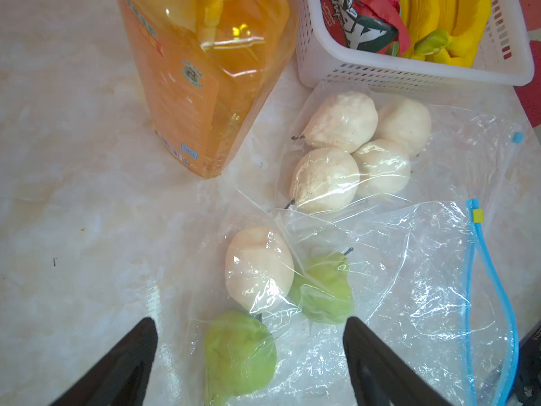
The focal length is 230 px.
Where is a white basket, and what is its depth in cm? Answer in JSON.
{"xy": [505, 24], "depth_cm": 33.5}
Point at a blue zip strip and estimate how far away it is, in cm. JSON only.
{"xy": [510, 365], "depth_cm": 35.0}
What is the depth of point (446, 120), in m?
0.406
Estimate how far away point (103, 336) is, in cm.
22.5
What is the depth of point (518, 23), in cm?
32.6
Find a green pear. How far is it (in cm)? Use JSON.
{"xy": [239, 341], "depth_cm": 20.1}
